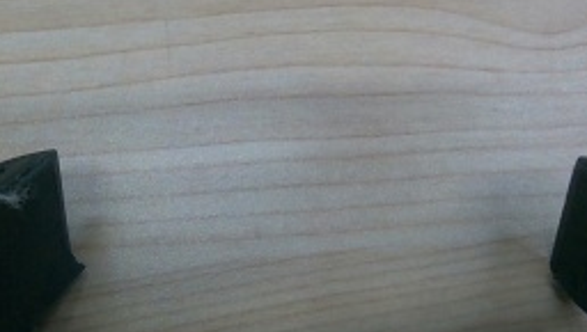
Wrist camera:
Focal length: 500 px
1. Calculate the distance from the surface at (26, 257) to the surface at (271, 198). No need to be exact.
5 cm
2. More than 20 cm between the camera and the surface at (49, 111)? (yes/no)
no
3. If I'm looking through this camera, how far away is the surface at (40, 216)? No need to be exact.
7 cm
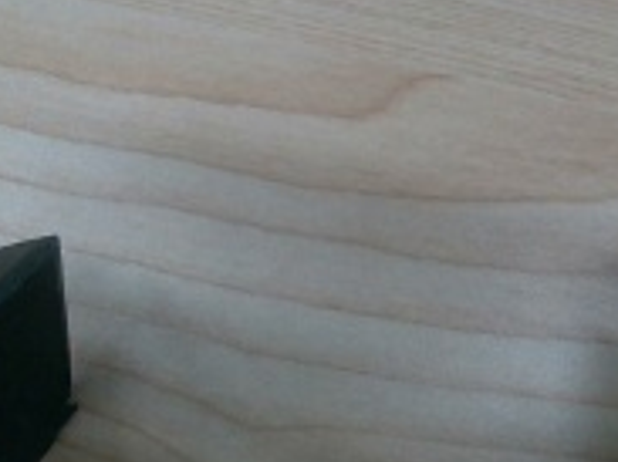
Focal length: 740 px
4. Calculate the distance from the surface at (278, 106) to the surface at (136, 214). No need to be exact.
3 cm
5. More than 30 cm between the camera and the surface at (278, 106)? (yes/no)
no
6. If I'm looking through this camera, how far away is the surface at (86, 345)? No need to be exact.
10 cm
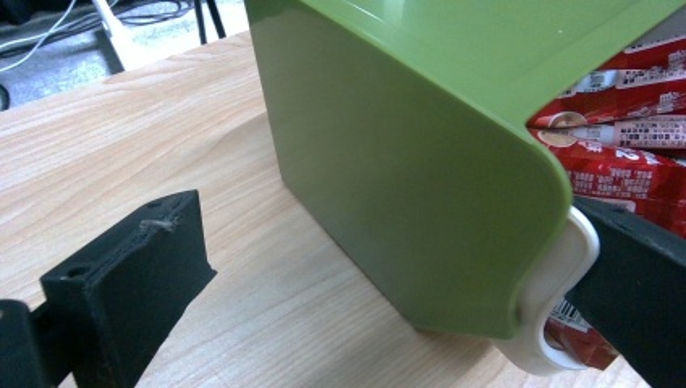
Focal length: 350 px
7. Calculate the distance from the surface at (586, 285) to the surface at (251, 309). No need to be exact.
15 cm
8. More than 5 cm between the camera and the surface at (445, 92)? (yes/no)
yes
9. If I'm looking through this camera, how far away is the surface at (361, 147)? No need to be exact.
12 cm
